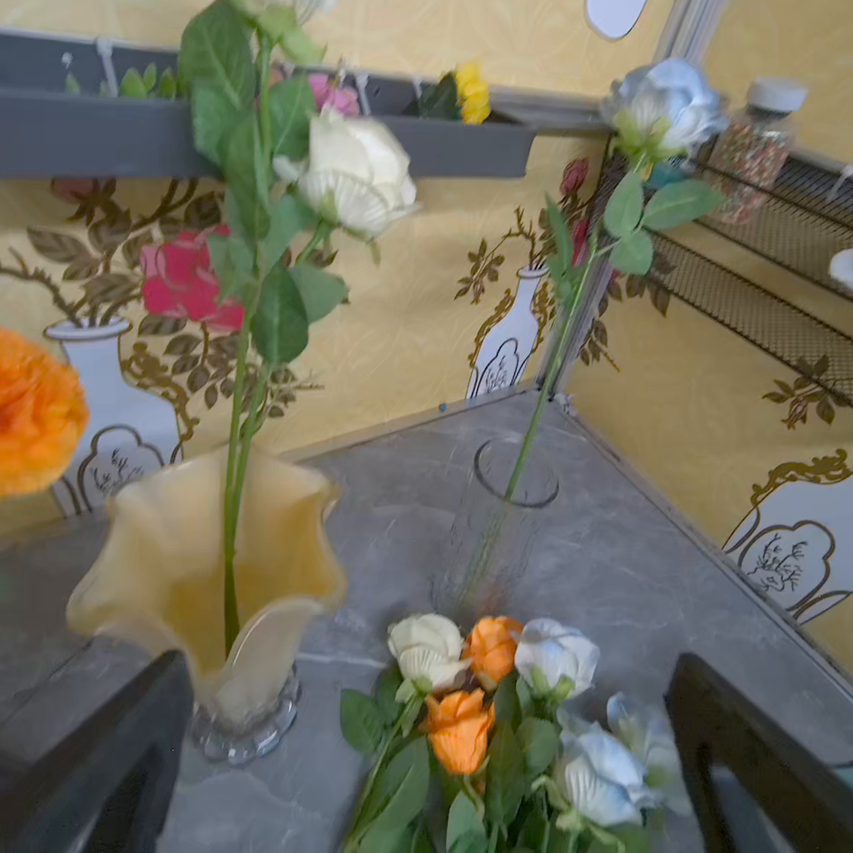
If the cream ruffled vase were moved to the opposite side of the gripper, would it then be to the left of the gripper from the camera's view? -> no
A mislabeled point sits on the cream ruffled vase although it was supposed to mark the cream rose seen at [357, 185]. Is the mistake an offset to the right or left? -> left
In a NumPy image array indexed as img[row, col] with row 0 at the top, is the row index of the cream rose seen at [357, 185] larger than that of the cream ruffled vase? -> no
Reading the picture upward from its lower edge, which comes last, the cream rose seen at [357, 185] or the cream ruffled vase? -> the cream rose
